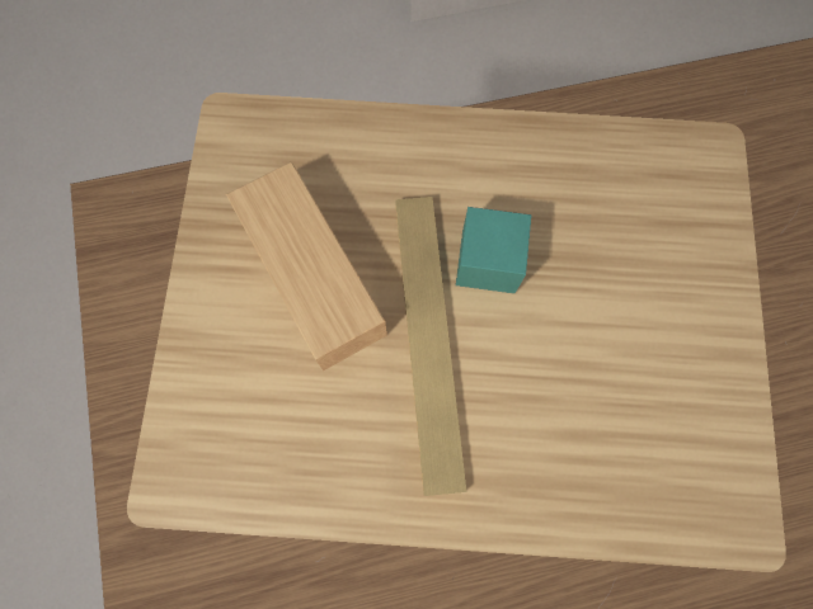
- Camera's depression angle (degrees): 74 degrees
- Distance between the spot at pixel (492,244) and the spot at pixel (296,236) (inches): 4.7 in
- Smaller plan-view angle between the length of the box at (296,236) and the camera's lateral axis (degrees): 60 degrees
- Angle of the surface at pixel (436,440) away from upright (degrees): 90 degrees
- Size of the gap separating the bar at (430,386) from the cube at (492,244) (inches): 0.4 in
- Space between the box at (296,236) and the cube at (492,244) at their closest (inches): 2.2 in
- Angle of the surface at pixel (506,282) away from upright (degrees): 0 degrees
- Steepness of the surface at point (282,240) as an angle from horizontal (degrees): 0 degrees
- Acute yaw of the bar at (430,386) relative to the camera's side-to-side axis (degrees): 85 degrees
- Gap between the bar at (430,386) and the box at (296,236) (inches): 0.5 in
